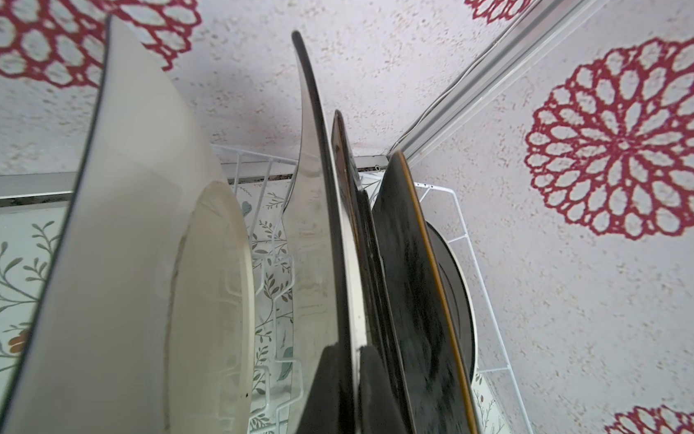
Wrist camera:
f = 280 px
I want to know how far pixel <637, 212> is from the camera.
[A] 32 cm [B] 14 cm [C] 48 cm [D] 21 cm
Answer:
A
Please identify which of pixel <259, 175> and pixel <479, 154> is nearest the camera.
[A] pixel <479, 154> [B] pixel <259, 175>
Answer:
B
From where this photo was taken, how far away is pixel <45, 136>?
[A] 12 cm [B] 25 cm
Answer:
B
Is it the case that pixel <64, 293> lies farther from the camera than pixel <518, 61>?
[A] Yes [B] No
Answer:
B
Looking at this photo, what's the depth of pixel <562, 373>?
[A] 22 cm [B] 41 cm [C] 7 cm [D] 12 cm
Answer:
B
